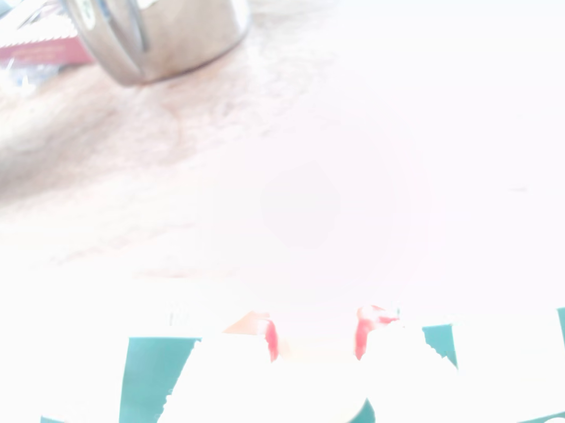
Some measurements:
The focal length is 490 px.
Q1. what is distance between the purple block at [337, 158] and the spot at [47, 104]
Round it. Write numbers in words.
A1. No purple block in view

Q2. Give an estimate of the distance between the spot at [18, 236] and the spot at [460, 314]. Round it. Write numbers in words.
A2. Twenty-one centimetres

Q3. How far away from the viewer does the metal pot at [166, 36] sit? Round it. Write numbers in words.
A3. Twenty-five centimetres

